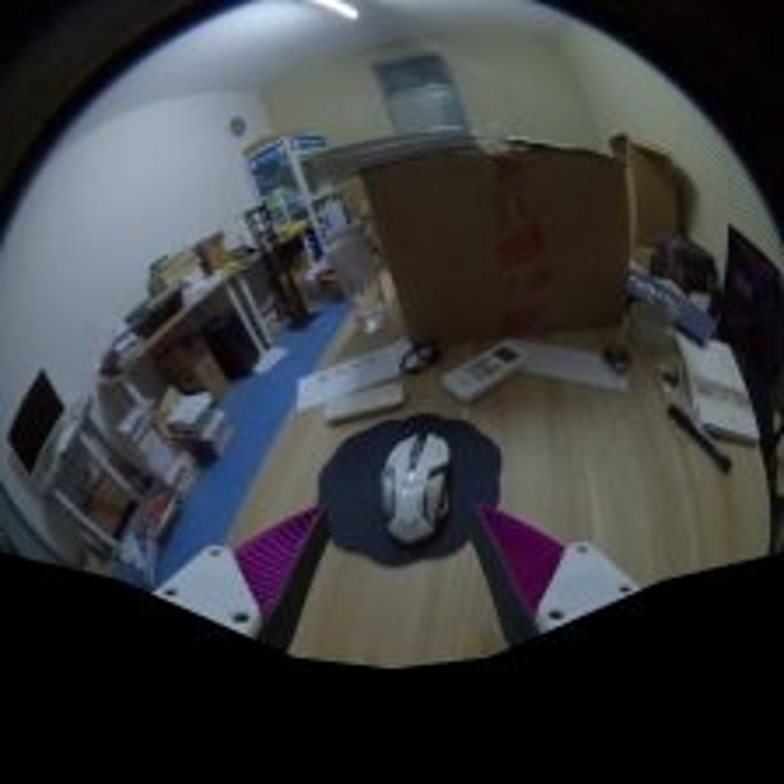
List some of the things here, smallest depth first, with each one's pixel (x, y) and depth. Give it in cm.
1. white computer mouse: [414, 495], 28.0 cm
2. black mouse pad: [348, 488], 35.4 cm
3. cardboard box: [533, 239], 37.2 cm
4. white remote control: [477, 376], 41.7 cm
5. white paper sheet: [540, 358], 43.6 cm
6. white remote control: [386, 397], 44.2 cm
7. clear plastic cup: [348, 253], 52.4 cm
8. white paper sheet: [379, 365], 52.8 cm
9. cardboard box: [187, 365], 168.9 cm
10. cardboard box: [183, 264], 175.8 cm
11. cardboard box: [215, 257], 195.0 cm
12. cardboard box: [351, 194], 271.2 cm

